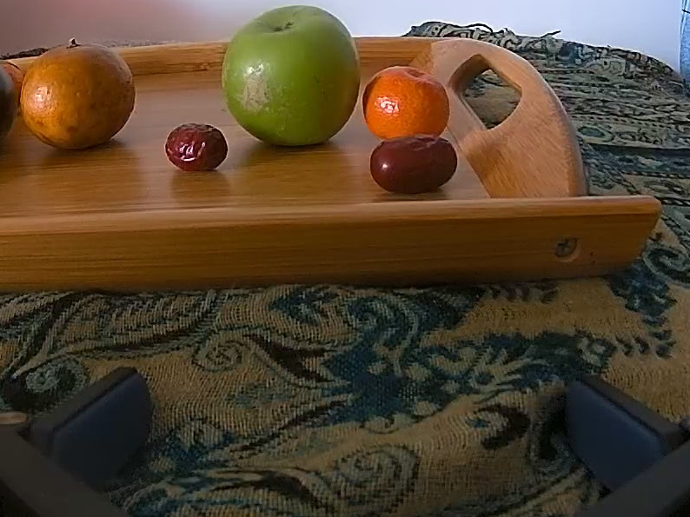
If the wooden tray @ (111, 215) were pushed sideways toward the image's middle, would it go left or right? Right
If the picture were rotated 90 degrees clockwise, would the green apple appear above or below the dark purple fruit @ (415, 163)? Above
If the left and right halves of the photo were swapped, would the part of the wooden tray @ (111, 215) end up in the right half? Yes
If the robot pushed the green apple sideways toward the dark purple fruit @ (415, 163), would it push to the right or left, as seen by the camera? Right
